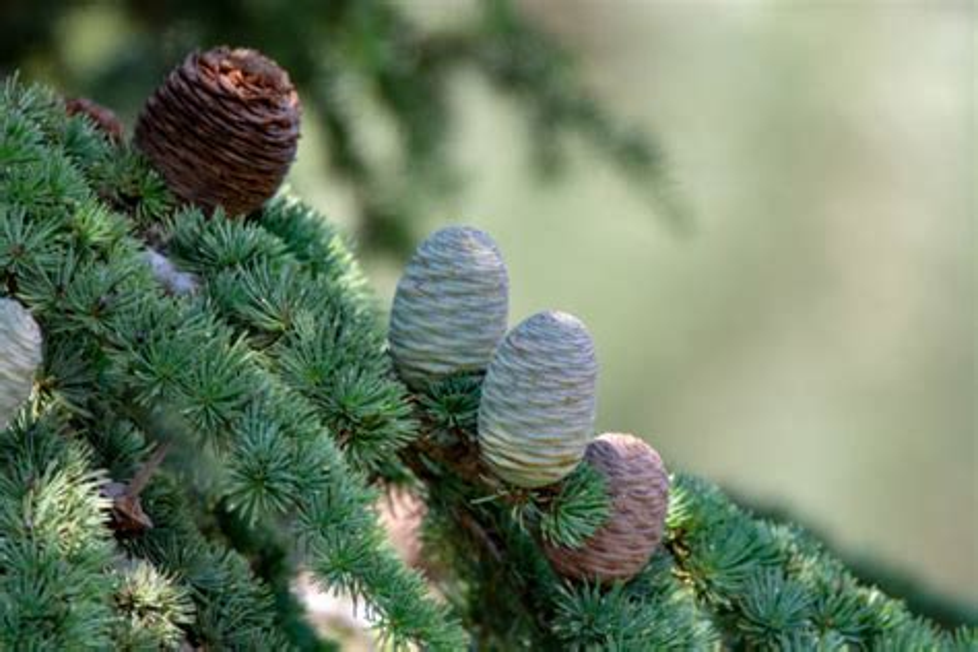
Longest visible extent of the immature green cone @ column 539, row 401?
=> 2.7 inches
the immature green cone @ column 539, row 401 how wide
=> 1.7 inches
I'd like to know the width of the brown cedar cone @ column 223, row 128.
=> 2.6 inches
